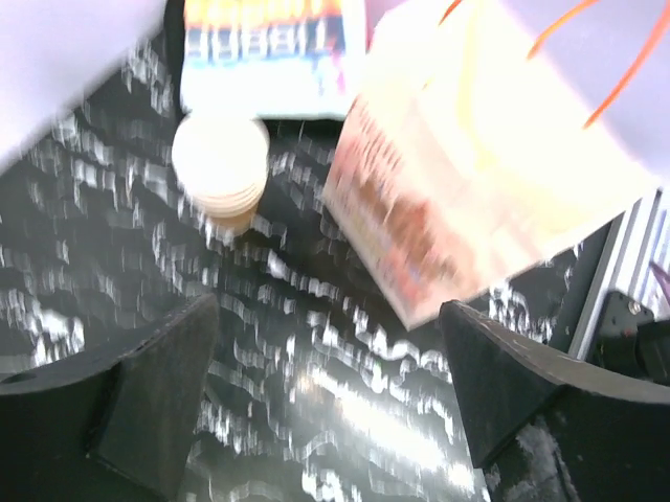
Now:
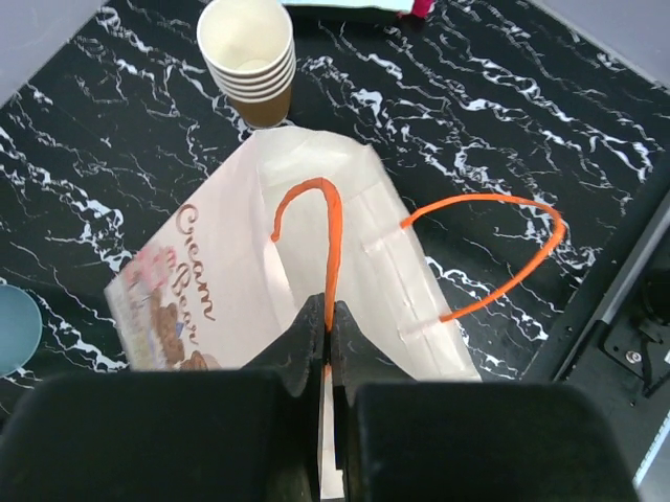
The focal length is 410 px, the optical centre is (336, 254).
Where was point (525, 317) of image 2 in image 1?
hidden
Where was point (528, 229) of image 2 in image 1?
[490, 310]
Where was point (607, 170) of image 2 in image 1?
hidden
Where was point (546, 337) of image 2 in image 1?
hidden
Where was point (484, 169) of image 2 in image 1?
hidden
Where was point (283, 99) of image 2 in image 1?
[254, 208]
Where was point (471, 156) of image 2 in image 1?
hidden
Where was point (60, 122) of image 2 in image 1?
[10, 238]
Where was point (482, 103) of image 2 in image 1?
hidden
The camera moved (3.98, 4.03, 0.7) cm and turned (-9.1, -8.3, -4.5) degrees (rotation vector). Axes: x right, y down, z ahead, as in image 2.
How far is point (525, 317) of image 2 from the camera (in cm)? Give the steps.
Match in image 1: hidden, so can't triangulate
Estimated depth ≈ 48.7 cm
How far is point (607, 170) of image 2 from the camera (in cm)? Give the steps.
Match in image 1: hidden, so can't triangulate
Estimated depth ≈ 52.3 cm
